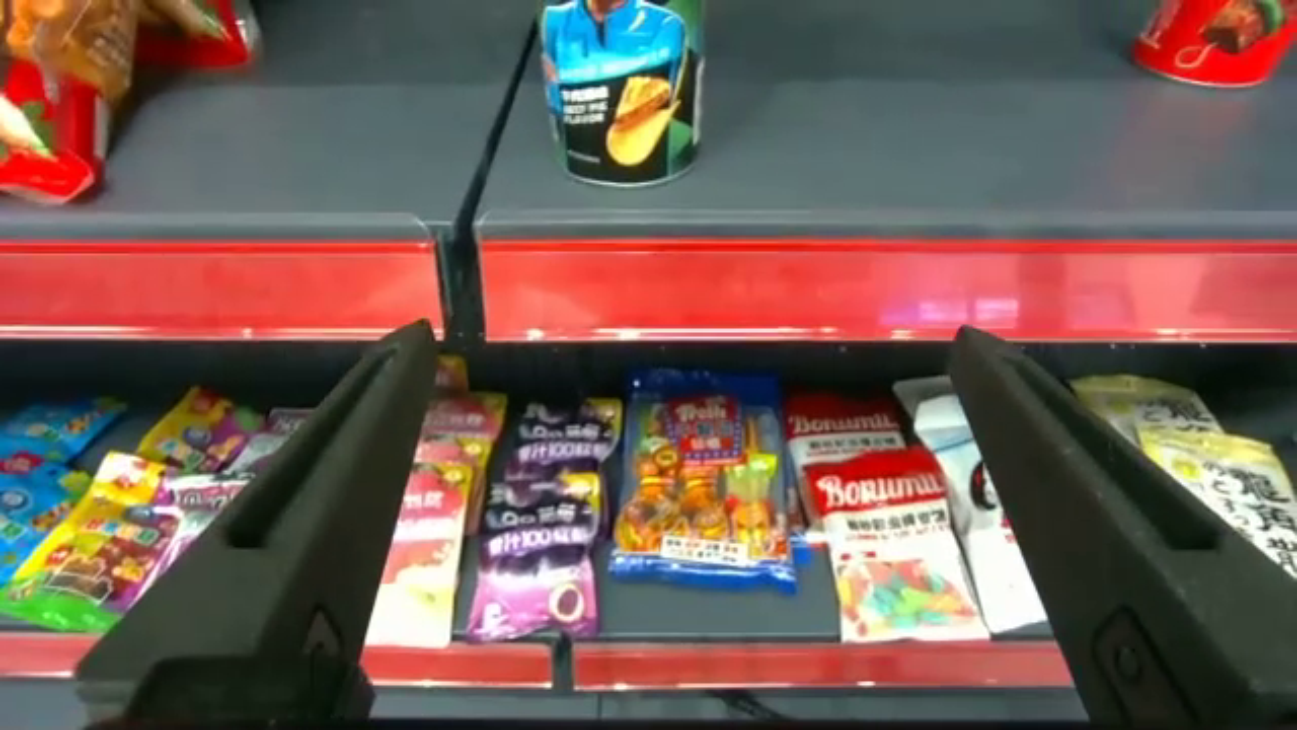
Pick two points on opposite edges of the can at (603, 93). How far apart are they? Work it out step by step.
True span: about 6.1 cm
Opposite edges: (546, 93), (700, 93)
Span in the image = 700 - 546 = 154 px
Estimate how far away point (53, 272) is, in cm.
26.8
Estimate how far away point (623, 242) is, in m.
0.252
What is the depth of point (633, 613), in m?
0.562
